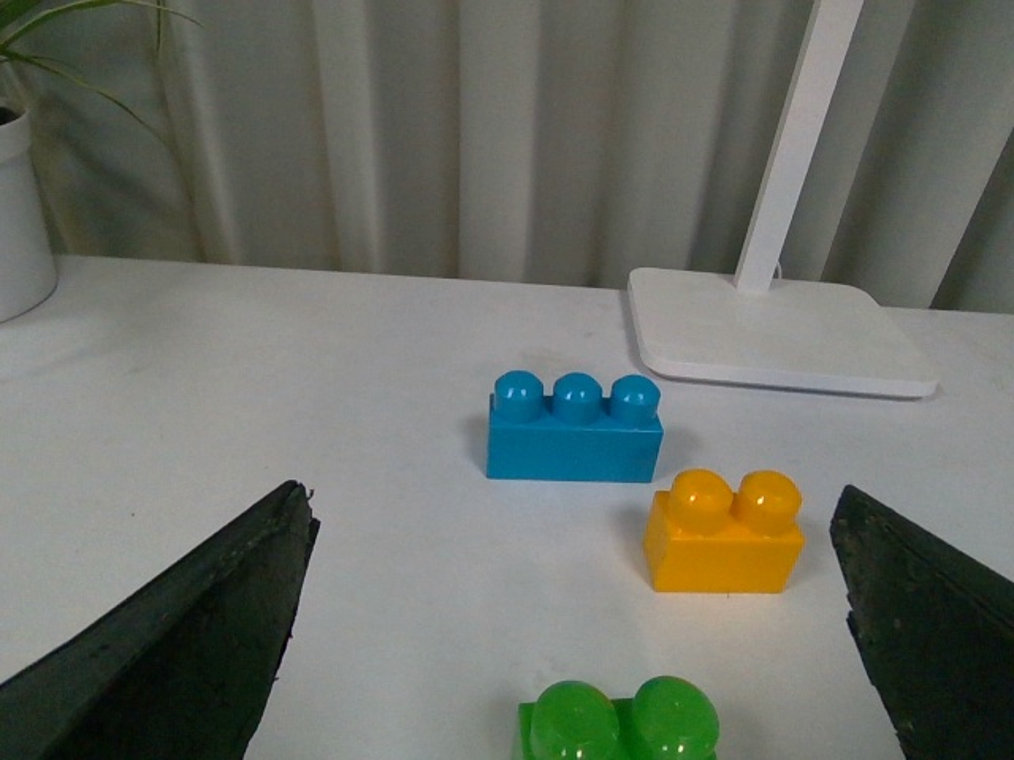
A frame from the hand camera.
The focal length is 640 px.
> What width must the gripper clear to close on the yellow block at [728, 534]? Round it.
7 cm.
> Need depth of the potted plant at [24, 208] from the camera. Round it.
47 cm.
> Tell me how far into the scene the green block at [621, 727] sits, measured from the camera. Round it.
21 cm.
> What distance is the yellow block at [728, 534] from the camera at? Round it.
28 cm.
